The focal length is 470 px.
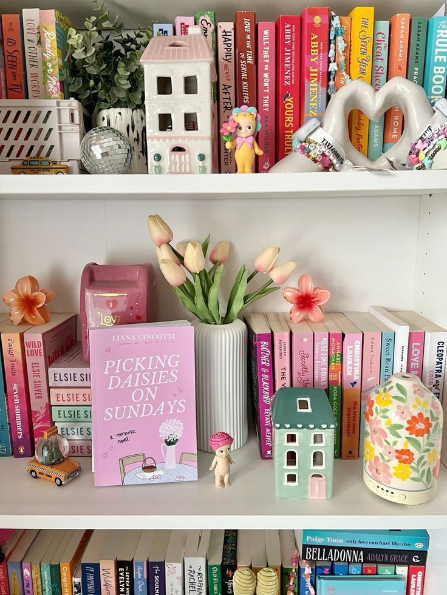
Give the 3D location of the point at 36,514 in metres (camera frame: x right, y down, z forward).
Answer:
(-0.26, 0.30, 0.65)

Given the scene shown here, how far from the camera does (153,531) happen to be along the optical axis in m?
0.85

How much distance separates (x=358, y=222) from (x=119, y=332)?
1.67ft

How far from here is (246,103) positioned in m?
0.76

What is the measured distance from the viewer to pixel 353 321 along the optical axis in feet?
2.74

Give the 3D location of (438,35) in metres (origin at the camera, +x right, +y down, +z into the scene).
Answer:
(0.34, -0.41, 0.73)

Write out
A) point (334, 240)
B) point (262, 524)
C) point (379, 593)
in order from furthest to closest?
point (334, 240) > point (379, 593) > point (262, 524)

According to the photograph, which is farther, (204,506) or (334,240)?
(334,240)

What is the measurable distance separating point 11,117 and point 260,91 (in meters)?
0.40

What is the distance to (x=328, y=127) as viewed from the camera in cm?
71

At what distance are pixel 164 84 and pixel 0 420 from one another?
0.62 metres

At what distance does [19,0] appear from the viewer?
762 mm

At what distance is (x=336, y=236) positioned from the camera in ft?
3.00

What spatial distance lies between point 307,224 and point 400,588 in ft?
2.13

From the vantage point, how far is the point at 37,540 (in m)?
0.85

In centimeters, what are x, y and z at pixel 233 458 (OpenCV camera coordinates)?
(2, 28, 80)

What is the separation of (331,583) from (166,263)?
0.59 metres

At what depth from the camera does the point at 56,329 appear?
0.83 metres

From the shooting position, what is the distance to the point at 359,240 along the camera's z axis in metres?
0.92

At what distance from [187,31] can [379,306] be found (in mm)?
601

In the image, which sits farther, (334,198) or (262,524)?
(334,198)

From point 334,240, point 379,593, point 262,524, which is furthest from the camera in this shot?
point 334,240
